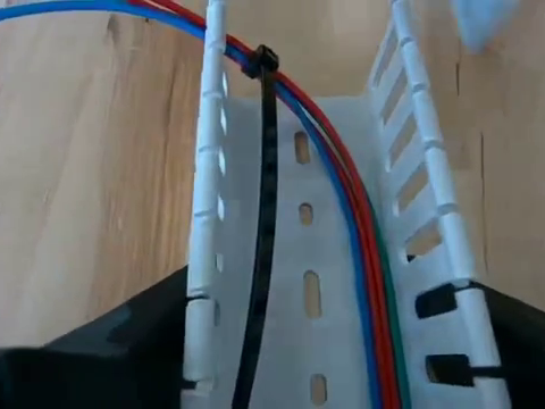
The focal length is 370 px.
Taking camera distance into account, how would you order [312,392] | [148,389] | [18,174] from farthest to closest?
[18,174] > [312,392] > [148,389]

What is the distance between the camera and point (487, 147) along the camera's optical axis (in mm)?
126

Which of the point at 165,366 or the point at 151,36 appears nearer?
the point at 165,366

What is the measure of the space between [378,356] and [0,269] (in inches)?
4.60

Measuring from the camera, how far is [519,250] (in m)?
0.114

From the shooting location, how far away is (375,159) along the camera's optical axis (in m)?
0.123

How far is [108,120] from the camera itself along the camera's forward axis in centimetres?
12.9

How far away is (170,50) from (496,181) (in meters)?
0.126

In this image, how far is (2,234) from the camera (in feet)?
0.384

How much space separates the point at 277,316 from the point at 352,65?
9.5 cm

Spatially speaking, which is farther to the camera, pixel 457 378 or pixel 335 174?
pixel 335 174

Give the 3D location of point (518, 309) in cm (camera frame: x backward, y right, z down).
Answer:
(-7.0, 4.8, 2.1)

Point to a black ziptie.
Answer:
(266, 71)

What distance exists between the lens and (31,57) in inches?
5.44

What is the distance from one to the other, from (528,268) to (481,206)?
0.92 inches

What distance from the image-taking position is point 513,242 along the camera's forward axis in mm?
115

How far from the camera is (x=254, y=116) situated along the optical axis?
0.128m

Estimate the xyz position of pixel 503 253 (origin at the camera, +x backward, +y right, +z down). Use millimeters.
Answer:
(-114, 73, 16)
